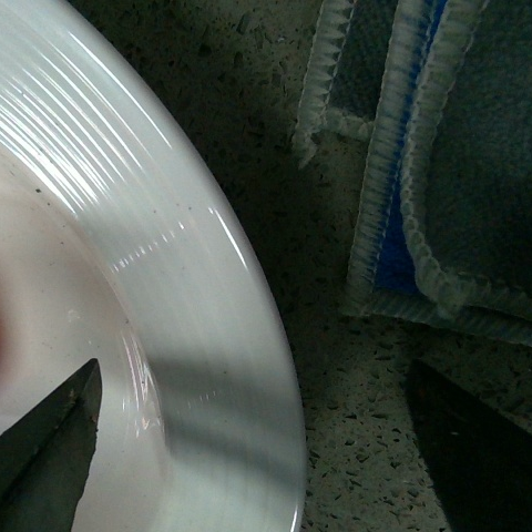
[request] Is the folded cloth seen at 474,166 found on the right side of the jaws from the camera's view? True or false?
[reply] True
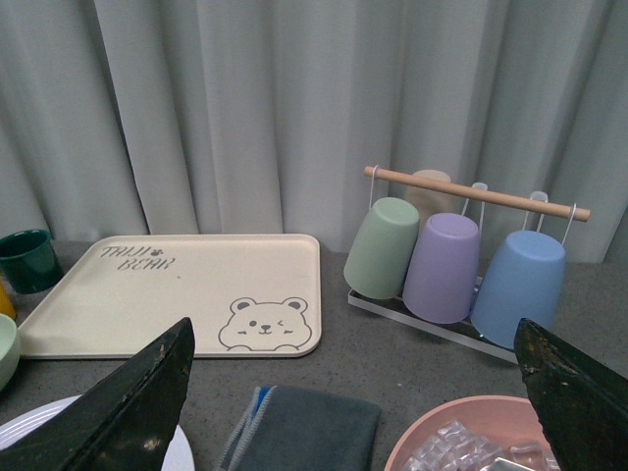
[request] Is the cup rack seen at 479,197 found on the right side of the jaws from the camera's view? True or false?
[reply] True
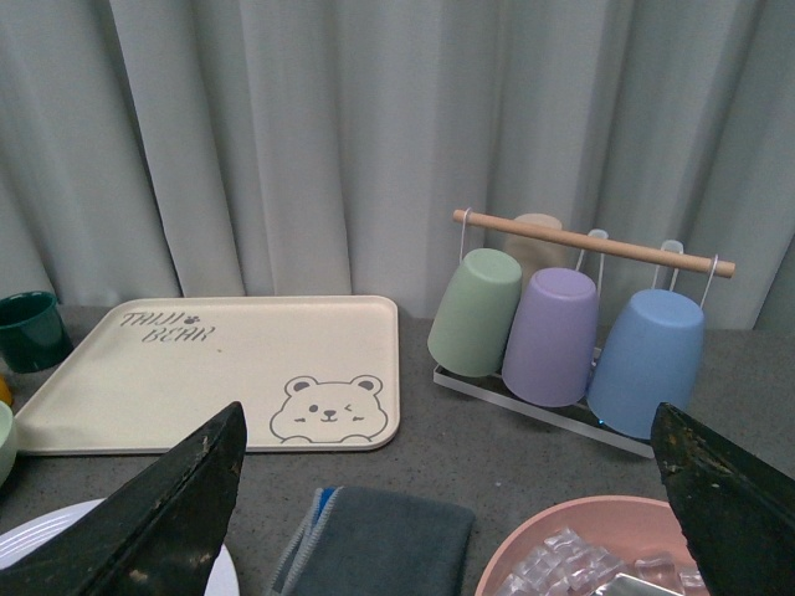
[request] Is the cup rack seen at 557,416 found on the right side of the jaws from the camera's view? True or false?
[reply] True
